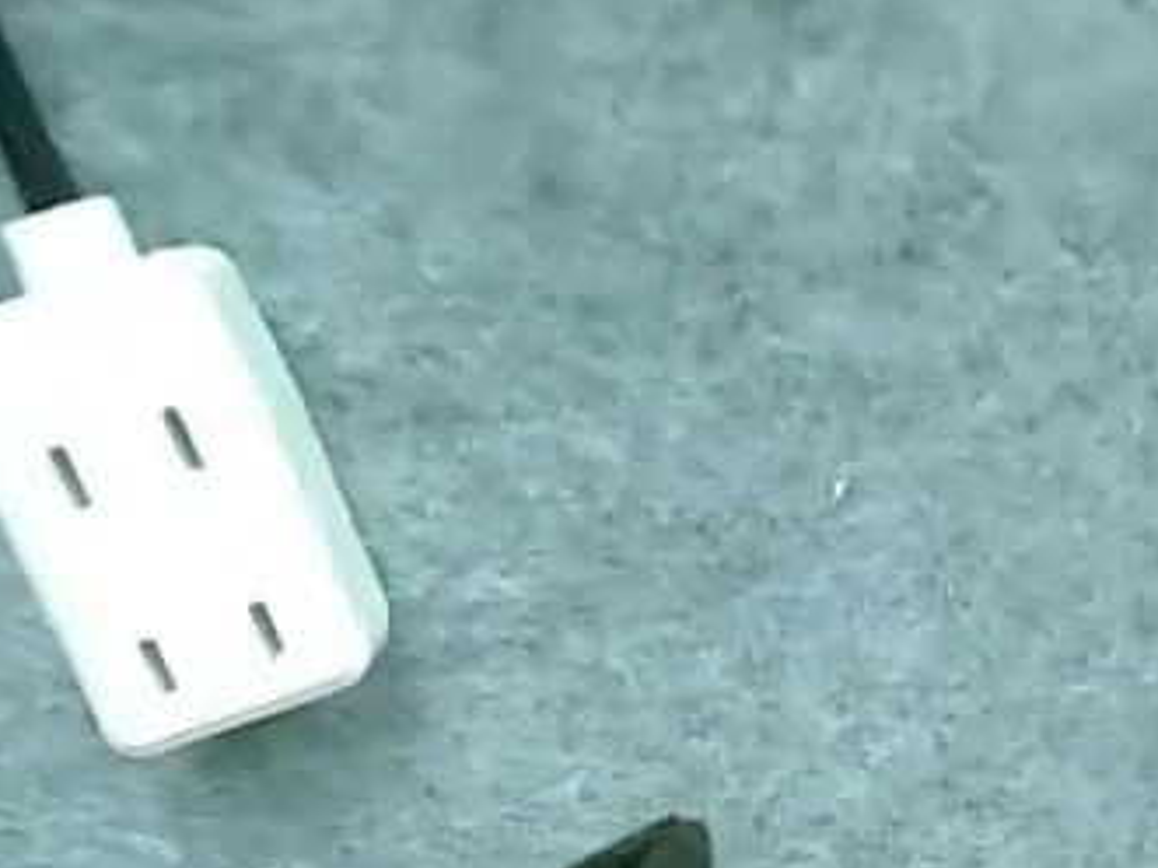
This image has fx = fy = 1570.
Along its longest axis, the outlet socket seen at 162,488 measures 57 mm.
